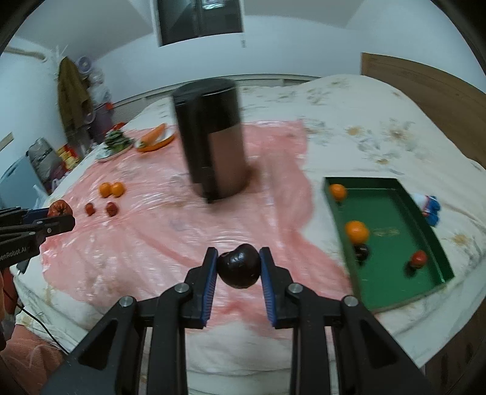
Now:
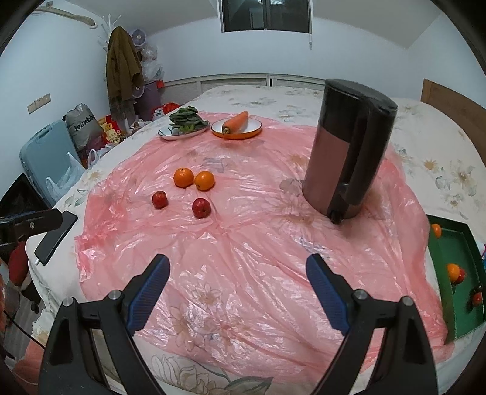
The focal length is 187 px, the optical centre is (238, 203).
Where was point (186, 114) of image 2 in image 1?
[113, 137]
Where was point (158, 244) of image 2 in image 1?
[84, 238]
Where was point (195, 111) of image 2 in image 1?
[121, 133]
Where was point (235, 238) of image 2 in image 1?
[125, 225]
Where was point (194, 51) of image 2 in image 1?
[136, 69]
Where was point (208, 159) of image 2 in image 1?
[125, 172]
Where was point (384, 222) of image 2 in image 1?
[263, 194]
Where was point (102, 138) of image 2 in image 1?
[62, 167]
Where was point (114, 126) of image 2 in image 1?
[73, 153]
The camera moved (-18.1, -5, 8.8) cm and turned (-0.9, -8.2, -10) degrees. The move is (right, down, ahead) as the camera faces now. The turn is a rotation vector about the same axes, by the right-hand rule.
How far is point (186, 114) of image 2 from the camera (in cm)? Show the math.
Same point in image 1: (113, 137)
Lens distortion: too large to triangulate
Estimated depth ≈ 56.9 cm
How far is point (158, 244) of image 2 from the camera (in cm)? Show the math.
Same point in image 1: (84, 238)
Lens distortion: too large to triangulate
Estimated depth ≈ 27.2 cm
